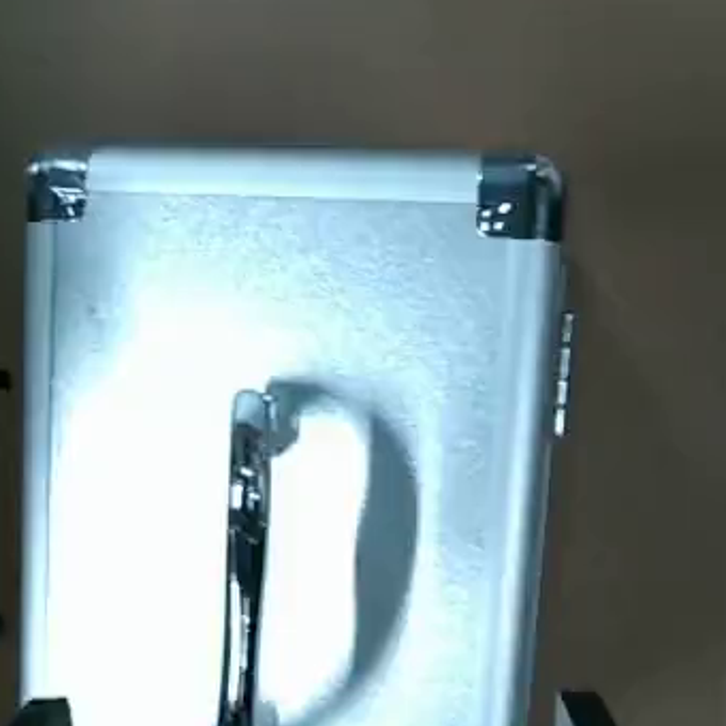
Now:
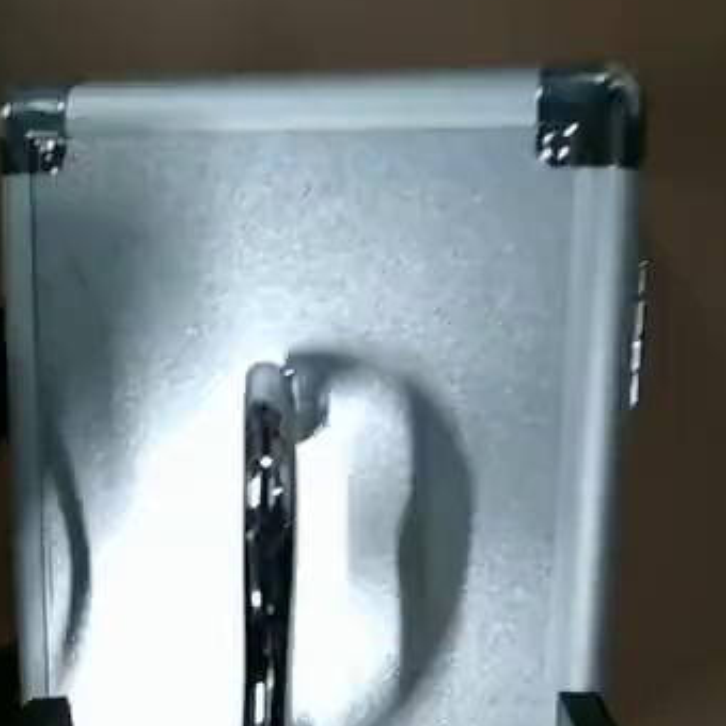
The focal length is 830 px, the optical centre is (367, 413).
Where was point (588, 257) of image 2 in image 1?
[517, 311]
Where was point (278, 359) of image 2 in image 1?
[260, 387]
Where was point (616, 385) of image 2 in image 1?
[541, 419]
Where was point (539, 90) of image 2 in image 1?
[479, 176]
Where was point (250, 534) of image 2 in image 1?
[232, 531]
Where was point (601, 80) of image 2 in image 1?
[530, 168]
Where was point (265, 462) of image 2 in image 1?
[246, 471]
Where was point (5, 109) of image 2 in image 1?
[33, 167]
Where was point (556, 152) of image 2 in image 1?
[492, 226]
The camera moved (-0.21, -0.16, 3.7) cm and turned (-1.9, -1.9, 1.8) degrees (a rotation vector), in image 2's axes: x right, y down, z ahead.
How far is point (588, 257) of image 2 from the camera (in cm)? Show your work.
Match in image 1: (517, 311)
Lens distortion: small
Corrected for the turn = (517, 311) rotated by (1.9, 1.9, -1.8) degrees = (543, 277)
Disparity in x = 543 - 588 = -45 px
Pixels from centre = 543 - 367 = 176 px
Depth = (focal length * move right - pixels from centre * move ahead) / disparity = (830 * (-0.21) - 176 * 3.7) / (-45) = (-174.3 - 651.2) / (-45) = -825.5 / (-45) = 18.3 cm
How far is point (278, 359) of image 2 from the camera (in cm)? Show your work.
Match in image 1: (260, 387)
Lens distortion: small
Corrected for the turn = (260, 387) rotated by (1.9, 1.9, -1.8) degrees = (287, 362)
Disparity in x = 287 - 278 = 9 px, too small to triangulate
Estimated depth ≈ 19.5 cm
